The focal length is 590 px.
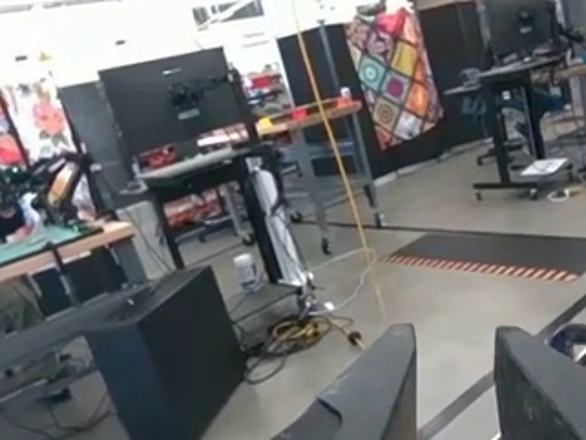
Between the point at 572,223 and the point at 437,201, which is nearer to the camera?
the point at 572,223

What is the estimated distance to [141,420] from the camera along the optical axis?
2398mm

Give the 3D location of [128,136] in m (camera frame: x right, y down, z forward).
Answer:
(-0.763, -0.397, 3.039)

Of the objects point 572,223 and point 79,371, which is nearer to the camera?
point 79,371

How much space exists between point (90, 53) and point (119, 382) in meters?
3.19

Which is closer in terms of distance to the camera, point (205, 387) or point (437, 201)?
point (205, 387)

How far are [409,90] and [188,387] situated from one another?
4.06 metres

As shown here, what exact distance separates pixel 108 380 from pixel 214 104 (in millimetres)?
1523

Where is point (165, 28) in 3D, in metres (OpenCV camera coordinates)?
(-1.001, -1.550, 5.138)

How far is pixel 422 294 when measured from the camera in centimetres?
312.6

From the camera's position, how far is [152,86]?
309.0 cm

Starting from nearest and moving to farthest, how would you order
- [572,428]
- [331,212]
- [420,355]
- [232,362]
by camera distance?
1. [572,428]
2. [420,355]
3. [232,362]
4. [331,212]

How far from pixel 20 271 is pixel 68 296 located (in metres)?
0.45

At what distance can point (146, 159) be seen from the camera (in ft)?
10.97

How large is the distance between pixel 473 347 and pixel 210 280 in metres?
1.21

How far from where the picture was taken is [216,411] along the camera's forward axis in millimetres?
2577

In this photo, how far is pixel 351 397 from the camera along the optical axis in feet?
0.24

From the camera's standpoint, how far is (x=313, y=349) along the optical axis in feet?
9.56

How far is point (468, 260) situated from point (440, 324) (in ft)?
2.50

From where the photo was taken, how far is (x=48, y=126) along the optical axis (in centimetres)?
417.8

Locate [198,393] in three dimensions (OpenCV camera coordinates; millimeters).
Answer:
(-377, 712, 2498)

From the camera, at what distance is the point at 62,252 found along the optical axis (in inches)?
103.15

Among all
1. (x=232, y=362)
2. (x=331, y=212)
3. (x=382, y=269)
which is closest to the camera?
(x=232, y=362)
